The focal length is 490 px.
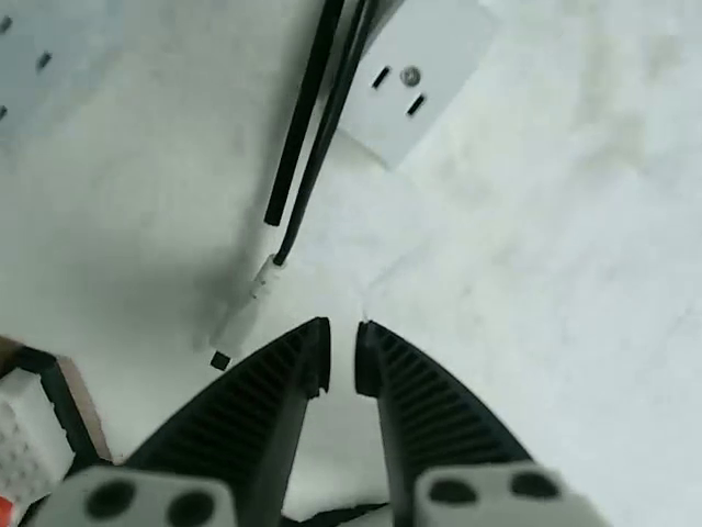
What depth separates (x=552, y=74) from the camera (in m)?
0.15

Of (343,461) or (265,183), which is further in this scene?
(343,461)

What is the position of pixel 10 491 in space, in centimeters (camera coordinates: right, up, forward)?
(-14.6, -9.5, 20.4)

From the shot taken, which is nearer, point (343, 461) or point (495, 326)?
point (495, 326)

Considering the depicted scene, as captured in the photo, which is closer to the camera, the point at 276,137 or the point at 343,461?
the point at 276,137

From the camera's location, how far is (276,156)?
159 mm

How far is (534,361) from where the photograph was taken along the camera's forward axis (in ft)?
0.64

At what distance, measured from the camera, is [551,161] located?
0.16 meters

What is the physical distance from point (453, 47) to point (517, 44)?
31 mm

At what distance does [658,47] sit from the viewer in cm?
14.3

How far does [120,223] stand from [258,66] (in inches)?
2.85

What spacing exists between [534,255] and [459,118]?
5.6 cm

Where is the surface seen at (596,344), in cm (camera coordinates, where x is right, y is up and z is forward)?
(9.0, -3.1, 19.1)

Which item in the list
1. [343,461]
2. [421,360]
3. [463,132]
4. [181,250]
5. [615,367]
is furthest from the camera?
[343,461]

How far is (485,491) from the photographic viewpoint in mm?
74

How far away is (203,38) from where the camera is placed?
0.14 meters

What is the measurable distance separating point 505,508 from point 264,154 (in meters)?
0.12

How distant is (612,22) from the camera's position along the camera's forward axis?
0.459ft

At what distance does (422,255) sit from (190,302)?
8.8 centimetres

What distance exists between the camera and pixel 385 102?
0.13 m

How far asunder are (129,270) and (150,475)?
0.385 feet

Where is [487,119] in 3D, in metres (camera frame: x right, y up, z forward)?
(0.039, 0.044, 0.152)

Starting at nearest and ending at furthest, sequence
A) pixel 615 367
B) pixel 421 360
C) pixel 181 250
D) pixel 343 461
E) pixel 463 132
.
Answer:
pixel 421 360, pixel 463 132, pixel 181 250, pixel 615 367, pixel 343 461
